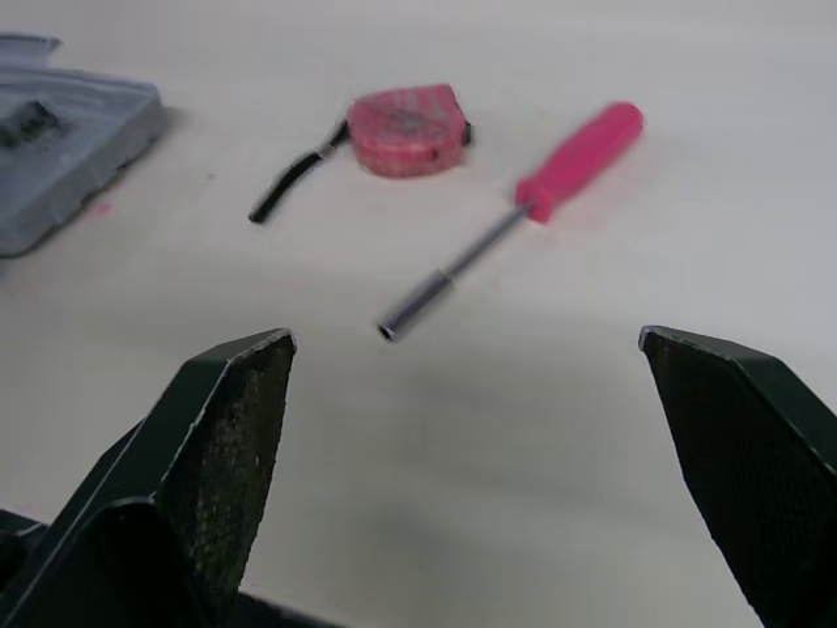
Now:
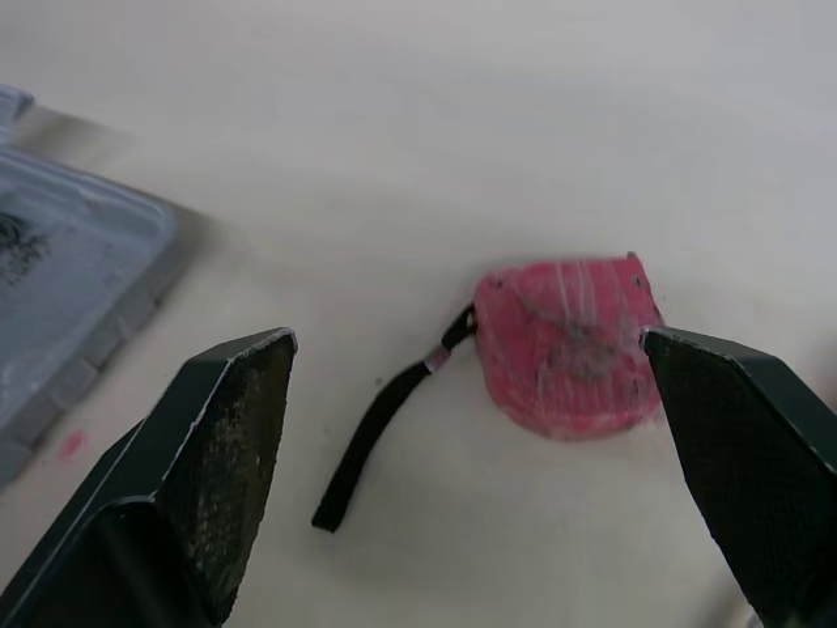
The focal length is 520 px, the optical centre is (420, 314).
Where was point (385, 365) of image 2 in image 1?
[294, 157]
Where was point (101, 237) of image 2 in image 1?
[110, 116]
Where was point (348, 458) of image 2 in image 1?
[271, 195]
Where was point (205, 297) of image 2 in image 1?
[180, 139]
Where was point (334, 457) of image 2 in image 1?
[262, 195]
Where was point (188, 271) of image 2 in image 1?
[169, 129]
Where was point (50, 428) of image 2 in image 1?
[90, 200]
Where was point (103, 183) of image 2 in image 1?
[110, 83]
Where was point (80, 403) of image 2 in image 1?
[107, 189]
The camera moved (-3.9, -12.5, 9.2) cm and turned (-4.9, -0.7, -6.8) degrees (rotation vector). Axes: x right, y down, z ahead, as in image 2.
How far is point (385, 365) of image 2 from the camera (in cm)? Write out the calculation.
In image 1: (294, 157)
Lens distortion: small
With the camera's turn undone = (294, 157) rotated by (4.9, 0.7, 6.8) degrees = (320, 94)
Disparity in y = 94 − 365 = -271 px
Pixels from centre = 94 − 314 = -220 px
Depth = (focal length × move down − pixels from centre × move ahead) / disparity = (520 × (-12.5) − (-220) × 9.2) / (-271) = (-6500 − (-2024)) / (-271) = -4476 / (-271) = 16.5 cm
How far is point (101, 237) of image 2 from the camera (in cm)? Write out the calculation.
In image 1: (110, 116)
Lens distortion: small
With the camera's turn undone = (110, 116) rotated by (4.9, 0.7, 6.8) degrees = (135, 28)
Disparity in y = 28 − 237 = -209 px
Pixels from centre = 28 − 314 = -286 px
Depth = (focal length × move down − pixels from centre × move ahead) / disparity = (520 × (-12.5) − (-286) × 9.2) / (-209) = (-6500 − (-2631.2)) / (-209) = -3868.8 / (-209) = 18.5 cm
